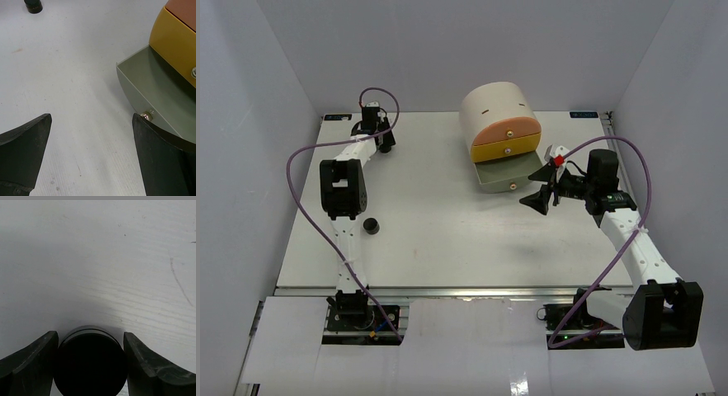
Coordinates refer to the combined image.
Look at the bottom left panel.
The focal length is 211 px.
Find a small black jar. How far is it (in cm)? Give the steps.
Pixel: (90, 370)
Edges: (57, 351), (123, 384)
Size in pixels = √((123 − 57)² + (384 − 351)²) = 74 px
Actual size ≈ 4.3 cm
Distance = focal length × actual size ÷ size in pixels = 211 × 4.3 ÷ 74 = 12.3 cm
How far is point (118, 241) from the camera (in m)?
0.149
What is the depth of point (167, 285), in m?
0.155
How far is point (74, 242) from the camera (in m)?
0.147
